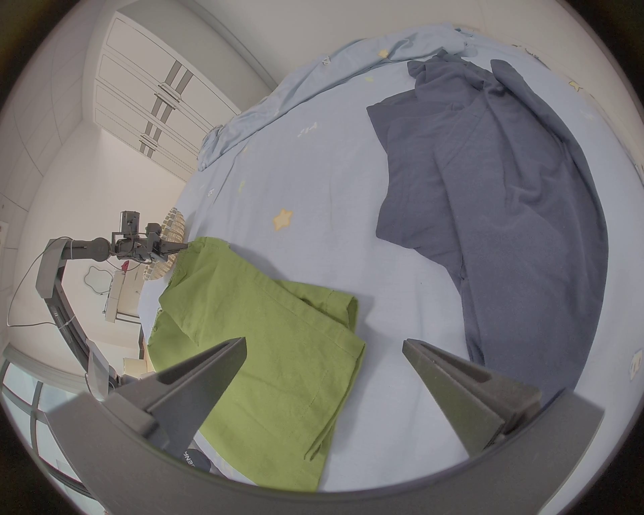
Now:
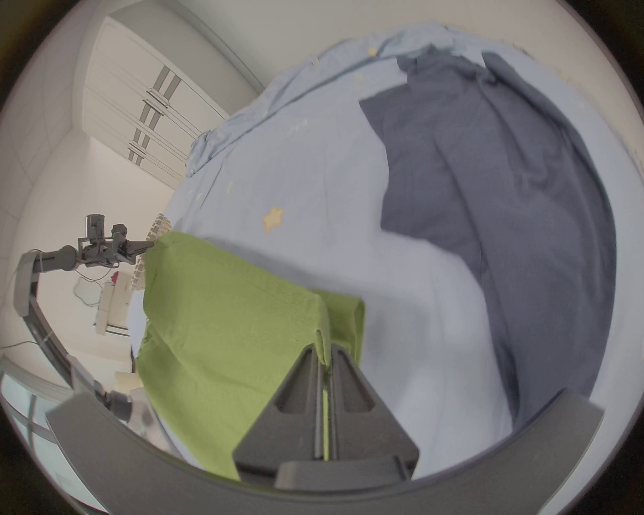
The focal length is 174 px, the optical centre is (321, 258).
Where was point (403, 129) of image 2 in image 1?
[405, 139]
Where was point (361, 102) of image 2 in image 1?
[369, 108]
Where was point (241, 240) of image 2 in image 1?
[252, 238]
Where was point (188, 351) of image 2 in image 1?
[200, 337]
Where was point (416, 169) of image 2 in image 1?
[413, 181]
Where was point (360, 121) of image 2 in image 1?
[366, 129]
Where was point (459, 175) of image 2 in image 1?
[451, 190]
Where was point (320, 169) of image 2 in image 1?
[326, 175]
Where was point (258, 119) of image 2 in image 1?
[269, 118]
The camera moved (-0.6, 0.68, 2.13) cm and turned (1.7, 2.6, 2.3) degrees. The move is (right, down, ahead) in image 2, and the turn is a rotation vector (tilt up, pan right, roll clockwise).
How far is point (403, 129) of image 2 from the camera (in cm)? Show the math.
Match in image 1: (405, 139)
Lens distortion: too large to triangulate
Estimated depth ≈ 16.5 cm
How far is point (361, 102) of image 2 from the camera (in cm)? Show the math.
Match in image 1: (369, 108)
Lens distortion: too large to triangulate
Estimated depth ≈ 23.2 cm
